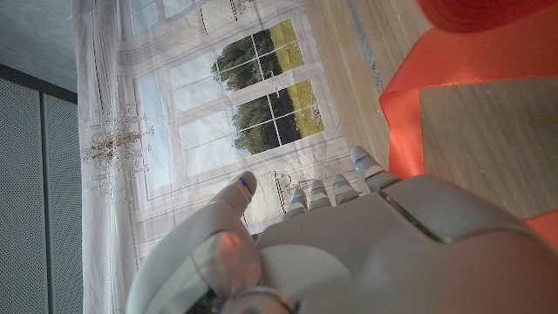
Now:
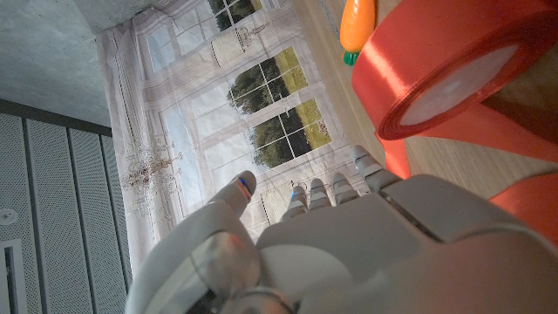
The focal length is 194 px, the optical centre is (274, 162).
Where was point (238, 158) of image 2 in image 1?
[216, 139]
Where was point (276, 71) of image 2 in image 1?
[270, 46]
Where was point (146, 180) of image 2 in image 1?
[111, 154]
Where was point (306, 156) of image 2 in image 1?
[294, 145]
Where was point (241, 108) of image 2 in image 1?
[225, 83]
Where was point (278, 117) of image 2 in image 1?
[267, 97]
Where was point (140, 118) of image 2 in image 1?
[112, 83]
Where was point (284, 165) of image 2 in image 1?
[268, 152]
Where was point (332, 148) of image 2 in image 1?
[325, 139]
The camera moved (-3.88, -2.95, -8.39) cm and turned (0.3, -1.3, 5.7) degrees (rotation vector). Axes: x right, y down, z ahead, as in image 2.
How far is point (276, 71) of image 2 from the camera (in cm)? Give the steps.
In image 1: (270, 46)
Lens distortion: small, but non-square pixels can throw off triangulation
Depth ≈ 67.2 cm
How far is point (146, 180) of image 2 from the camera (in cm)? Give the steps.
In image 1: (111, 154)
Lens distortion: small
Without the rotation = (111, 154) rotated by (-0.3, 1.3, -5.7) degrees = (118, 171)
Shift in x = 118 - 146 = -28 px
Pixels from centre = 118 - 274 = -156 px
Depth = (focal length * move right - pixels from centre * move ahead) / shift = (194 * (-3.88) - (-156) * (-8.39)) / (-28) = (-752.72 - 1308.84) / (-28) = -2061.56 / (-28) = 73.6 cm
